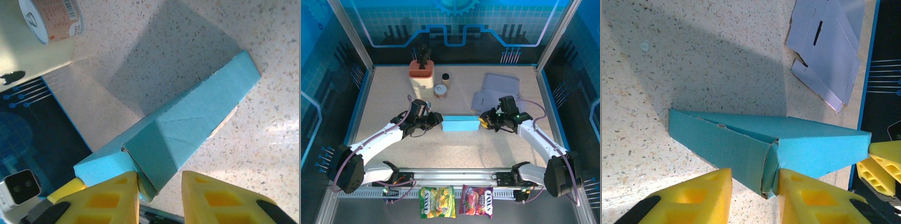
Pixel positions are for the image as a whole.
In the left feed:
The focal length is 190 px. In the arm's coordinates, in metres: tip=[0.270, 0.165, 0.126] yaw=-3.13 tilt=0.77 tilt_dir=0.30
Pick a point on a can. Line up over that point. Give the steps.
Can: at (49, 12)
Spot straight below the gripper: (169, 173)
Gap right in the picture: about -0.290 m
Gap up in the picture: about 0.027 m
Picture right, in the arm's axes = (cos(yaw), sin(yaw)) = (cos(-3.13), sin(-3.13)) = (-1.000, -0.012)
Picture up, in the arm's axes = (-sin(yaw), cos(yaw)) = (0.012, -1.000)
Move = gap right * picture right + gap up * picture up = -0.290 * (-1.000, -0.012) + 0.027 * (0.012, -1.000) = (0.290, -0.024) m
Goal = tip + move = (0.270, 0.165) + (0.290, -0.024) = (0.560, 0.141) m
Distance to move = sqrt(0.290^2 + (-0.024)^2) = 0.291 m
Already lined up (within 0.02 m)? 0.291 >= 0.02, so no
